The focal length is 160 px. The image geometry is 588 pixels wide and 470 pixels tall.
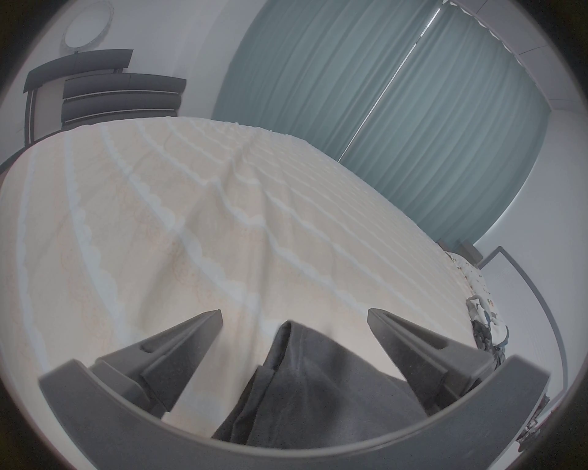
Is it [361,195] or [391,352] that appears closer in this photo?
[391,352]

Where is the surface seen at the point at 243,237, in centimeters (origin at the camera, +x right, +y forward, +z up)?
(-5.0, 15.7, -0.3)

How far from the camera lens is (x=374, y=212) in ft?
1.705

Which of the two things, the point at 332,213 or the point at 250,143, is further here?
the point at 250,143

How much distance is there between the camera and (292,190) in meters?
0.297

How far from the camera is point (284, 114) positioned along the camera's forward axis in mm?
1313

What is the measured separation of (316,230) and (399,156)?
1.440 metres

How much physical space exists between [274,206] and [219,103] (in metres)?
2.099

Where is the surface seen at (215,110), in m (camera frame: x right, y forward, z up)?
(-0.940, 1.487, 1.509)

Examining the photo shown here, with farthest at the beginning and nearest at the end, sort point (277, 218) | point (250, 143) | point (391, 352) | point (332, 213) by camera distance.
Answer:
point (250, 143) → point (332, 213) → point (277, 218) → point (391, 352)

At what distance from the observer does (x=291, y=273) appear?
159mm

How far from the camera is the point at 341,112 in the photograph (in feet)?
3.749

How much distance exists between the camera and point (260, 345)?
3.81 inches

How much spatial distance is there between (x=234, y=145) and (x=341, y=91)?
1.368 metres

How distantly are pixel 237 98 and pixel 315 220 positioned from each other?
1.933 m

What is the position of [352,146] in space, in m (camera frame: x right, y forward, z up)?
(0.525, 1.258, 0.792)

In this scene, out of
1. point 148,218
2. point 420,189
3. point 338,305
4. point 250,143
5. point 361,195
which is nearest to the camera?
point 148,218

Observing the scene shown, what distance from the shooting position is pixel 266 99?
4.188ft

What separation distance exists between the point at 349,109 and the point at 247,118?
1052 mm

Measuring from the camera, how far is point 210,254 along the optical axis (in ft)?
0.410

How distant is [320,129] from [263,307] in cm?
157.4

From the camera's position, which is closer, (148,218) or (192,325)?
(192,325)

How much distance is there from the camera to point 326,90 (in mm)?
1081
